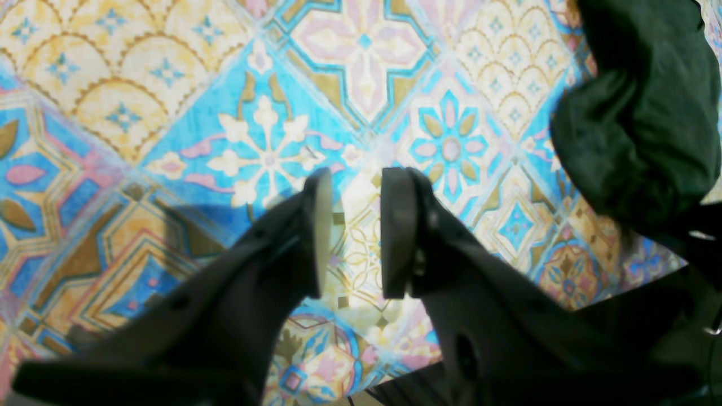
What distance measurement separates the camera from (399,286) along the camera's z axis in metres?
0.099

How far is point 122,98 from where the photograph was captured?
5.50 inches

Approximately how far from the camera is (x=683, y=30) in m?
0.257

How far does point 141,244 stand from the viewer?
148 mm

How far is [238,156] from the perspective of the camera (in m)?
0.161

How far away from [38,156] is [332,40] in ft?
0.492

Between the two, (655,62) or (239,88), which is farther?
(655,62)

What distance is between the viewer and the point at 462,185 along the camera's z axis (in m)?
0.222

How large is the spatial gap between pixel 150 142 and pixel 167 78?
3.2cm

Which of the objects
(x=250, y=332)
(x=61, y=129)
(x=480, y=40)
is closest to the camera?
(x=250, y=332)

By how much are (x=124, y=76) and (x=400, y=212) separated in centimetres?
14.4

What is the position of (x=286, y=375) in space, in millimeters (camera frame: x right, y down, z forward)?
(-48, 101, 181)

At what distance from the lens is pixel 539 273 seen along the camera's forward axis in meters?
0.263

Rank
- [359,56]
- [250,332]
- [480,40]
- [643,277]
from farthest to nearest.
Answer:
[643,277] → [480,40] → [359,56] → [250,332]

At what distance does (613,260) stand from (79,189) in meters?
0.416

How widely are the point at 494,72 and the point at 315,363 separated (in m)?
0.234

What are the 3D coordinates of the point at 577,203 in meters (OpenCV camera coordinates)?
(0.190, -0.002, 0.276)

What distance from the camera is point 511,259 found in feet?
0.816

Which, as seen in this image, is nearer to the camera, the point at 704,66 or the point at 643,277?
the point at 704,66

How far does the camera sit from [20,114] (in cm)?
12.6

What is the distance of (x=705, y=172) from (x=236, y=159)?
378 mm

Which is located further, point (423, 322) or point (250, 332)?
point (423, 322)

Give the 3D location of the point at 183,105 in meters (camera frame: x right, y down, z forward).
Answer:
(-0.090, -0.049, 0.149)
